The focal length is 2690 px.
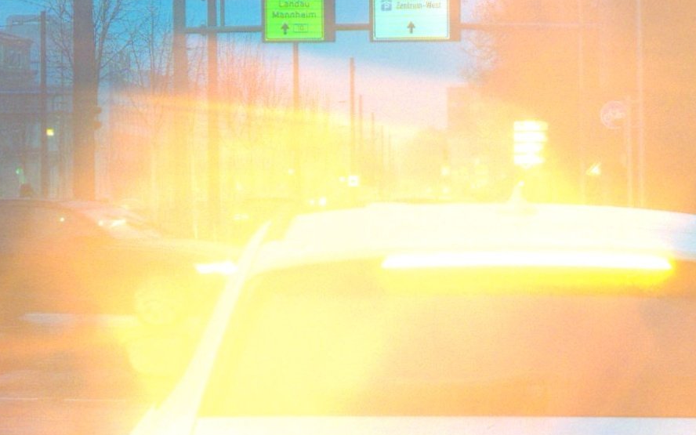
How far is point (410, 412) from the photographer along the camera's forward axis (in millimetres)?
4923

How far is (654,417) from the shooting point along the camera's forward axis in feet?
16.1

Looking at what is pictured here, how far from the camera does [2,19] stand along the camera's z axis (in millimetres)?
49253

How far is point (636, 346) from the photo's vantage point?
4925 millimetres

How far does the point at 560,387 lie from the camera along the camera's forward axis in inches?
193

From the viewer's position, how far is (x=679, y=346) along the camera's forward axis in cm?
494

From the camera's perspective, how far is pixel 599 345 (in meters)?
4.93

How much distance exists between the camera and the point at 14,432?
4.92 metres

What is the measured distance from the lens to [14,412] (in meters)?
4.97
